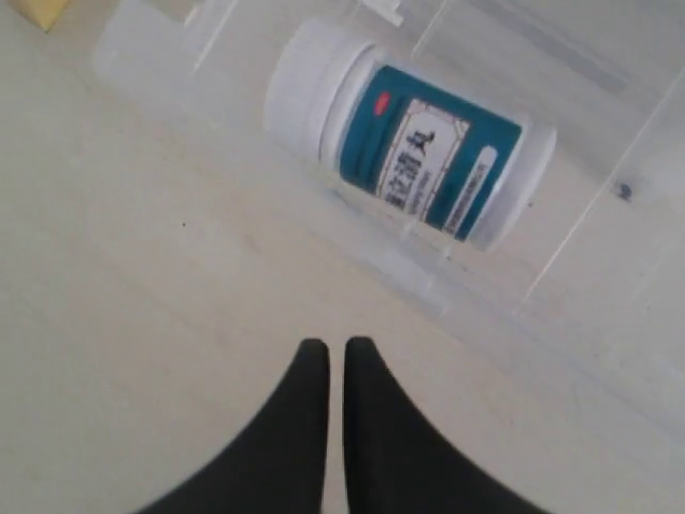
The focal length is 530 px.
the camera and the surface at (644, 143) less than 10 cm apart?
no
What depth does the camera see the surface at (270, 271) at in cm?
31.7 cm
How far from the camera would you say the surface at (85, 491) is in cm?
32.0 cm
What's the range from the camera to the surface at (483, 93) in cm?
30.8 cm
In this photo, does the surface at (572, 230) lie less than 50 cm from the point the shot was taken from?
yes
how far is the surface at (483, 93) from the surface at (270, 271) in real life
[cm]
16.3 cm
